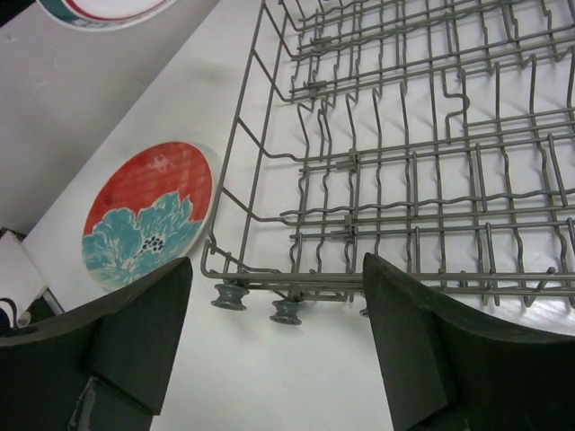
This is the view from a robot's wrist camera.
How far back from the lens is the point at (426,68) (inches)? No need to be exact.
16
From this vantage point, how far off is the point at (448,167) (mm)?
343
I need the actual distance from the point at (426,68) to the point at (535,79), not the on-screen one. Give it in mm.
111
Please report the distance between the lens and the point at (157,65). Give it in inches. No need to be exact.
27
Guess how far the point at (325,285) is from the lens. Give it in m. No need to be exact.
0.28
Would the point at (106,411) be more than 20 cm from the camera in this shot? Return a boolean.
False
